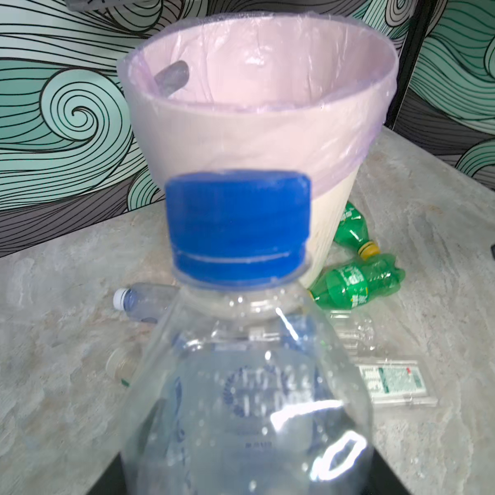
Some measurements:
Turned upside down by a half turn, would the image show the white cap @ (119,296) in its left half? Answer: No.
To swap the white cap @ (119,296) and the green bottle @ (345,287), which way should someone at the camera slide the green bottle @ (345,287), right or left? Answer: Left.
